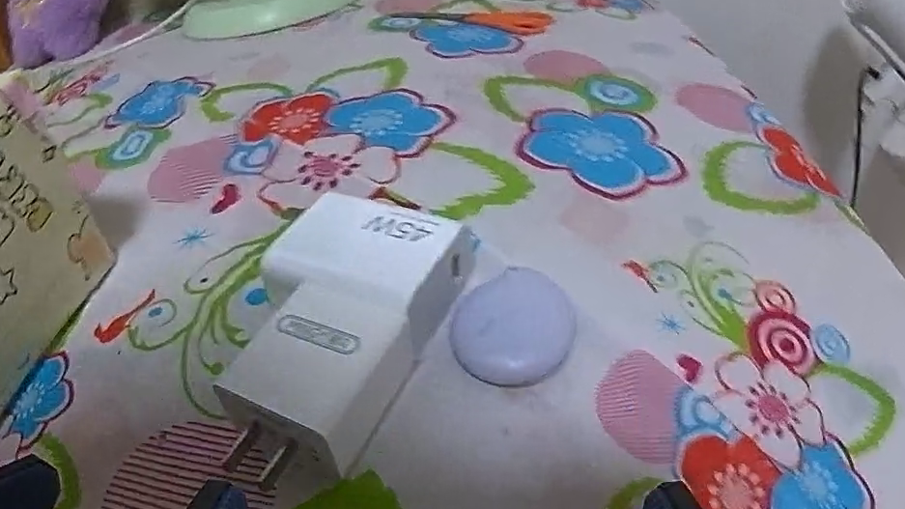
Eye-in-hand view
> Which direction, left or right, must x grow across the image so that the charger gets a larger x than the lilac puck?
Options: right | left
left
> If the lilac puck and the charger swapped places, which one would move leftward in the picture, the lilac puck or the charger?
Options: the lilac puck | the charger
the lilac puck
